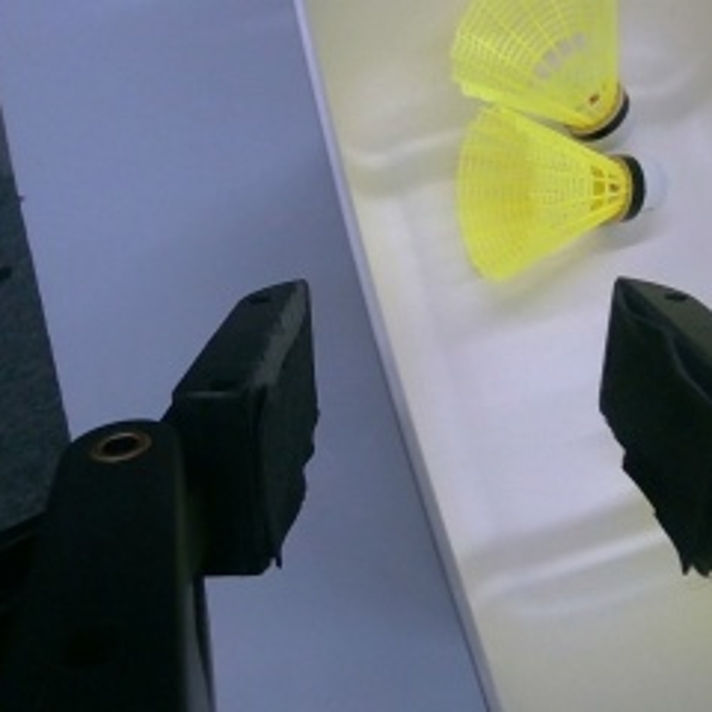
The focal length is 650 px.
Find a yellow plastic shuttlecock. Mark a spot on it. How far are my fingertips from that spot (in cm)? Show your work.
Where the fingertips would meet: pixel (446, 328), depth ≈ 10.8 cm
Yellow plastic shuttlecock: pixel (535, 45), depth ≈ 24.2 cm
Ahead = object depth − fingertip depth = 24.2 − 10.8 = 13.4 cm
Right of the fingertips ≈ 3.9 cm
Down from the fingertips ≈ -11.3 cm
Distance = √(ahead² + right² + down²) = √(13.4² + 3.9² + (-11.3)²) = 18.0 cm
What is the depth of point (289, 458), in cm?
9.2
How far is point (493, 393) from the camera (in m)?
0.261
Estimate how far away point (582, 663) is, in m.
0.243
